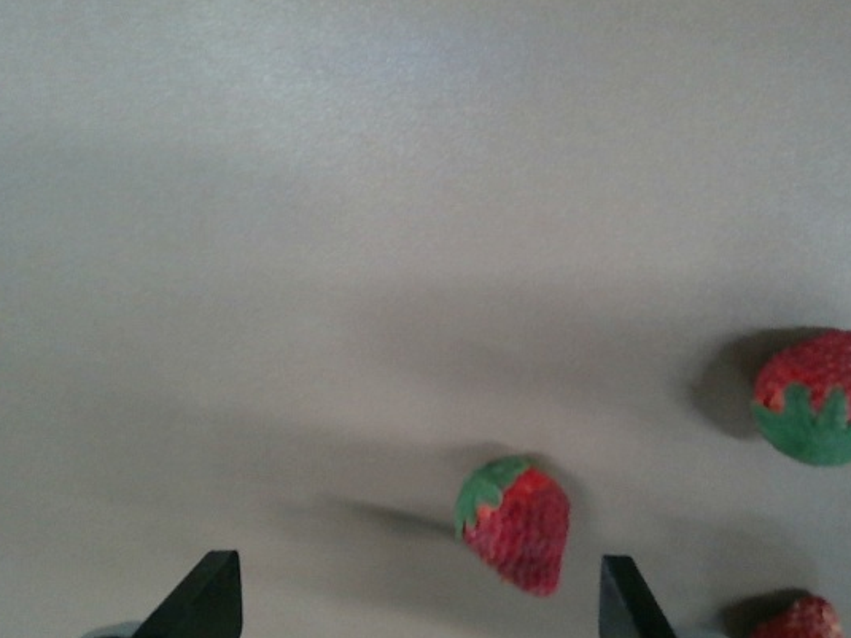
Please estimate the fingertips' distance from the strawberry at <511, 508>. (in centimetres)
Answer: 3
